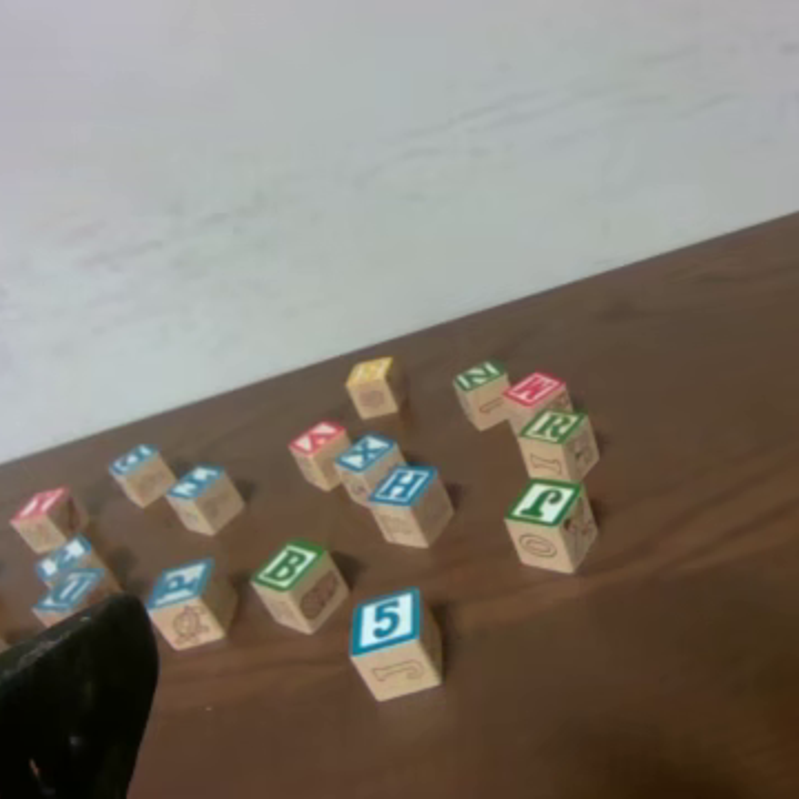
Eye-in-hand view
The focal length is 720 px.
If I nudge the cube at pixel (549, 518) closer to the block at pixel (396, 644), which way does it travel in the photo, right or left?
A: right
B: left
B: left
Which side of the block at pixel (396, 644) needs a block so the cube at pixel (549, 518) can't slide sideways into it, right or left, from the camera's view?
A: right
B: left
A: right
